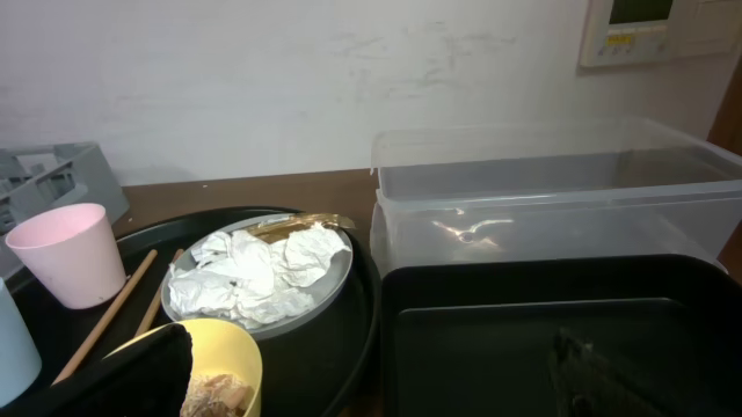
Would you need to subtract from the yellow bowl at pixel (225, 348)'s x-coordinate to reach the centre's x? no
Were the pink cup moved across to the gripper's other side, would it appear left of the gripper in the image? no
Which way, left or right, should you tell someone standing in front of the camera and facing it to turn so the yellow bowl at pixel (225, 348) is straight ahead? right
